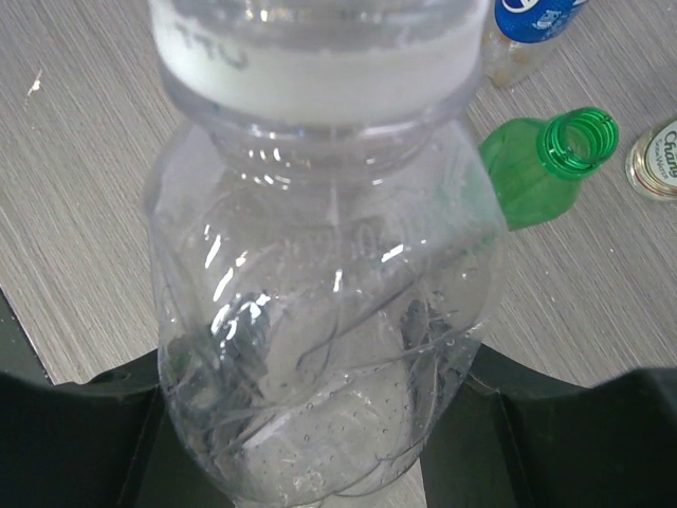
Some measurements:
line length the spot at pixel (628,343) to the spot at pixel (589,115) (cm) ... 23.1
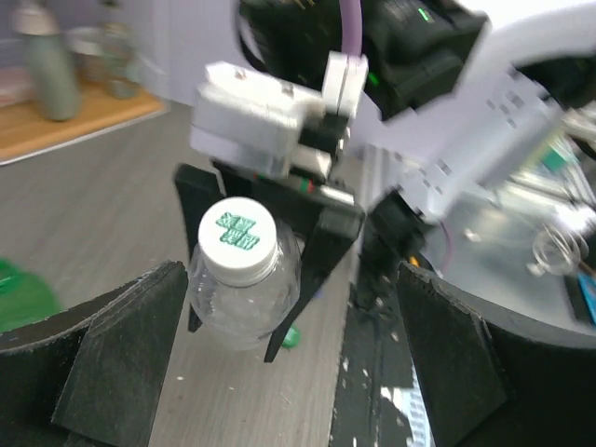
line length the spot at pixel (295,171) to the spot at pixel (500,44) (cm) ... 20.7
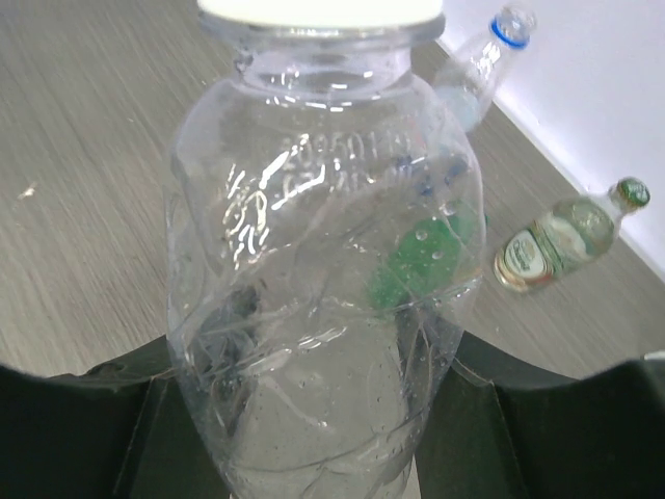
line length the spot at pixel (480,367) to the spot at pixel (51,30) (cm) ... 60.3
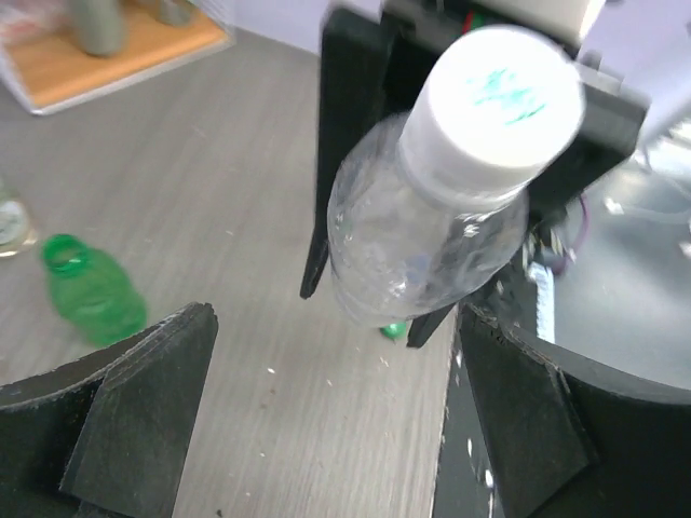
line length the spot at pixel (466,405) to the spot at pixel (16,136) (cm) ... 61.7
